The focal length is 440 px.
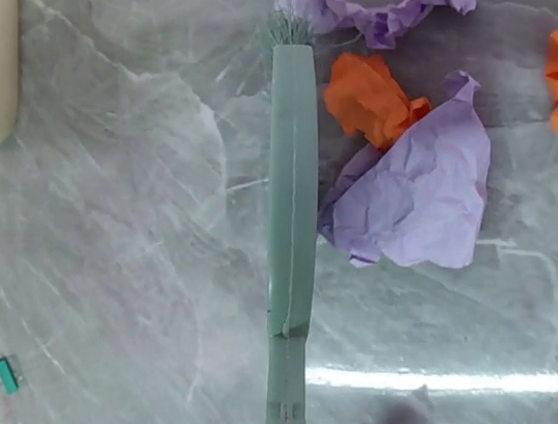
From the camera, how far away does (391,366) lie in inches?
8.44

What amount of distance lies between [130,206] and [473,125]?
0.226m

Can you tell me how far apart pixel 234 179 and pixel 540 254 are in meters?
0.163

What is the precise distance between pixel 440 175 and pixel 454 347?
0.090 m

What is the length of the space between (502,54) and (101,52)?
260 mm

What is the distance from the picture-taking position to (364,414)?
0.228m

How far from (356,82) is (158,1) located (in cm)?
15.1

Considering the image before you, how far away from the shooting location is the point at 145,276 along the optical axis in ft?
0.978

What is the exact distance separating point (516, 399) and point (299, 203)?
17.7 centimetres

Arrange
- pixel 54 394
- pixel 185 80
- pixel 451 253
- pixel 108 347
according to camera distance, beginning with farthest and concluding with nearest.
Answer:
pixel 54 394 > pixel 108 347 > pixel 185 80 > pixel 451 253

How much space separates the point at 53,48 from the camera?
1.032 ft

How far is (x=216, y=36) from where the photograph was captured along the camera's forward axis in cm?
23.2

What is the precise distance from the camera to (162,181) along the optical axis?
0.272m

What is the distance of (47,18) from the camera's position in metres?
0.316

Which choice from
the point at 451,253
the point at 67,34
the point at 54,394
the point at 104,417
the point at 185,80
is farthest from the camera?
the point at 54,394

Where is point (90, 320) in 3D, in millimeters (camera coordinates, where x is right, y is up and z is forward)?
(-165, -94, 351)

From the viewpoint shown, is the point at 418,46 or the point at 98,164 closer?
the point at 418,46

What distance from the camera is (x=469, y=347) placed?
191 mm

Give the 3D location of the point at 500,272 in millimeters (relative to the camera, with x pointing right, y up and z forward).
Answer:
(100, -27, 179)

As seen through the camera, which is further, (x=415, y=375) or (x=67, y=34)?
(x=67, y=34)

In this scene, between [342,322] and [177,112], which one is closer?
[342,322]

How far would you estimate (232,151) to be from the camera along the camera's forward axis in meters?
0.240

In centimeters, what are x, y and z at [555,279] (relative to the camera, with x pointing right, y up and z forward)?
(12.4, -2.9, 16.5)
